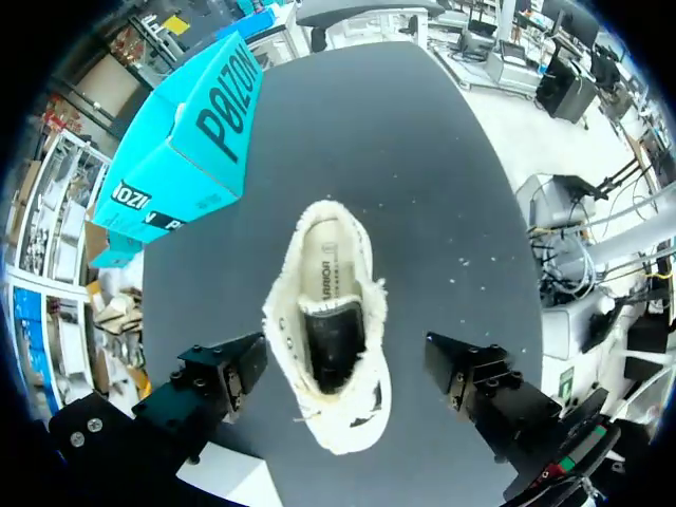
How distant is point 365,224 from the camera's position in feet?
0.845

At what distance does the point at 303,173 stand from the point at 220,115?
0.535 feet

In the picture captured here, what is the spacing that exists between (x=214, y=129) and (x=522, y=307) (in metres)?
0.457

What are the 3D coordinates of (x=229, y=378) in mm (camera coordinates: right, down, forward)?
(-40, 42, 63)

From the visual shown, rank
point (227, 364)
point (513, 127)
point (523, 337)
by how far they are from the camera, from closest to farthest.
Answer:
point (227, 364) < point (523, 337) < point (513, 127)

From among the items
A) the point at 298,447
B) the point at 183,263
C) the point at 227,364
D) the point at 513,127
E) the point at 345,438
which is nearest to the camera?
the point at 227,364

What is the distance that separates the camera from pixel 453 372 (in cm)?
7.4

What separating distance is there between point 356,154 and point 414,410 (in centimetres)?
32.8

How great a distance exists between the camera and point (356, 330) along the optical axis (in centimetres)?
16.3

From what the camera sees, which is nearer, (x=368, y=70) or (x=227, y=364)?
(x=227, y=364)

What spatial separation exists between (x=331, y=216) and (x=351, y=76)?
12.76 inches

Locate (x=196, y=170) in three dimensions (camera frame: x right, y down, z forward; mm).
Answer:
(-177, -107, 211)

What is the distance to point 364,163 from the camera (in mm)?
274

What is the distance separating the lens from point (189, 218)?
0.999 ft

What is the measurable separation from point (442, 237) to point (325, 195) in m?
0.150

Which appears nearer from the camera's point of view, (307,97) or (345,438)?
(345,438)

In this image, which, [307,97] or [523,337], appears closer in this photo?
[523,337]

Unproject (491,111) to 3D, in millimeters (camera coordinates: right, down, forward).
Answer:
(1013, -1020, 1029)

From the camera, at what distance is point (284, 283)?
176 millimetres

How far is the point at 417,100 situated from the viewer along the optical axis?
11.18 inches

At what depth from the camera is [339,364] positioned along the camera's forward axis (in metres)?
0.166

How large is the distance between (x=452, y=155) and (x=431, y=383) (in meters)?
0.287

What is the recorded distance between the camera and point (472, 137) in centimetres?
25.5
